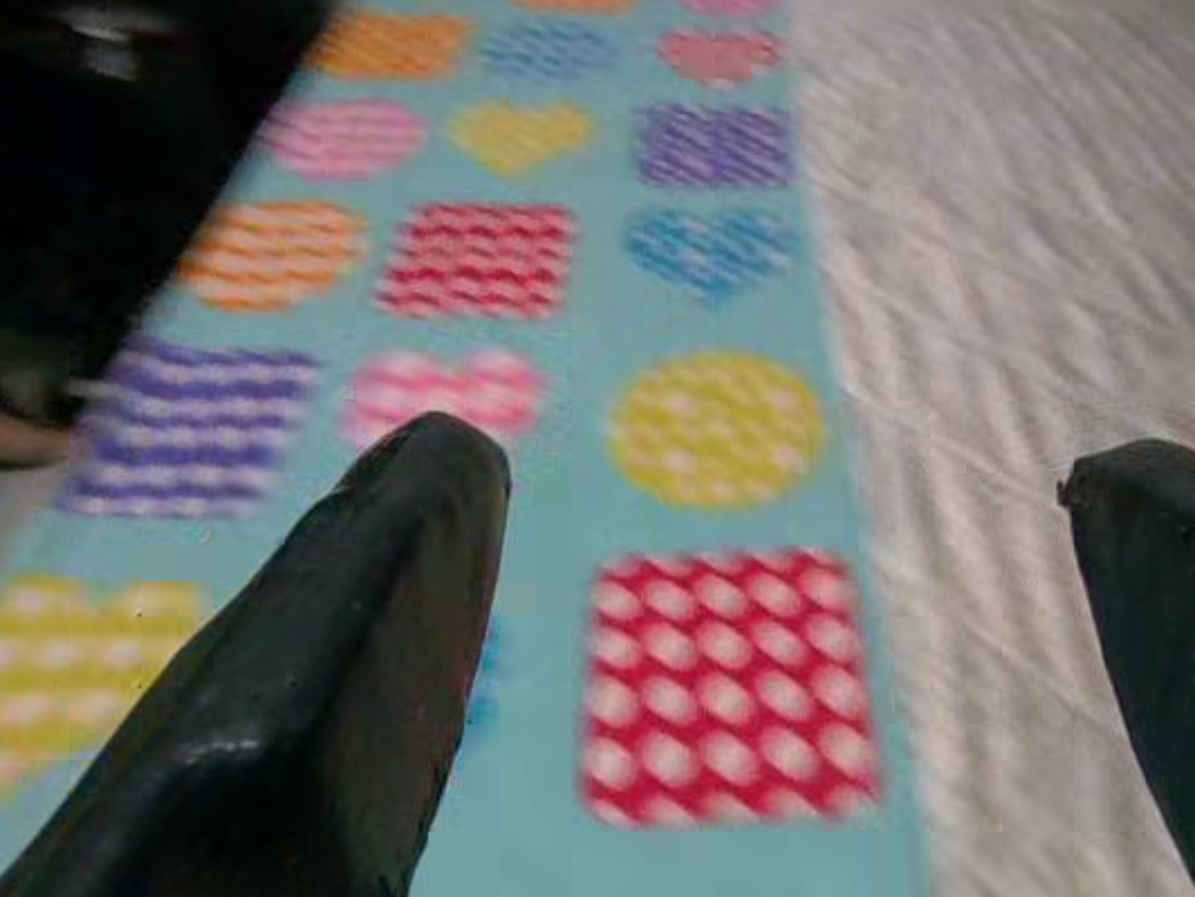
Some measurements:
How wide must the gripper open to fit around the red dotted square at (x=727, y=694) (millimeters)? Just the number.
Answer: 136
